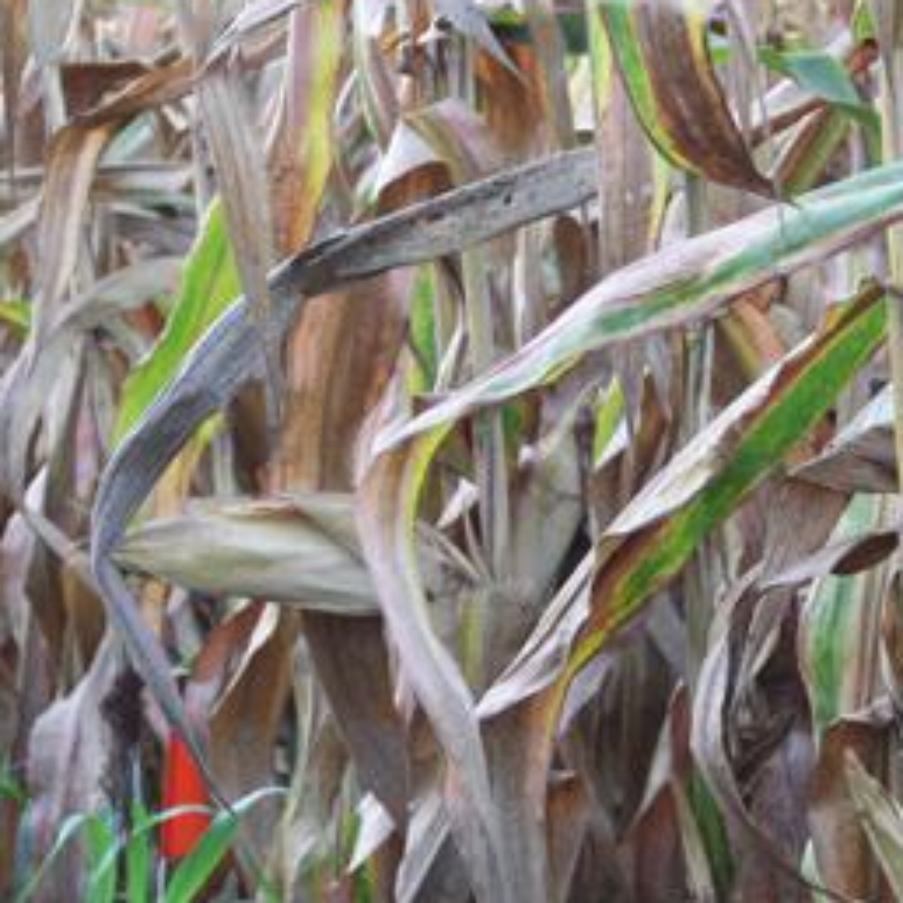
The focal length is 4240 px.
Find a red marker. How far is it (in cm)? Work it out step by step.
Position in the image: (183, 799)
Opposite edges: (180, 736), (183, 855)
Apparent size = √((183 − 180)² + (855 − 736)²) = 119 px
Physical size ≈ 9.7 cm
Depth = focal length × physical size ÷ apparent size = 4240 × 9.7 ÷ 119 = 345.6 cm
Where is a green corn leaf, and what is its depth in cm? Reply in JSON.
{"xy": [775, 250], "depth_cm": 231.9}
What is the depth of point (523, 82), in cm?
311.0
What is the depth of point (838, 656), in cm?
272.9
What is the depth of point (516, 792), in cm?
257.0
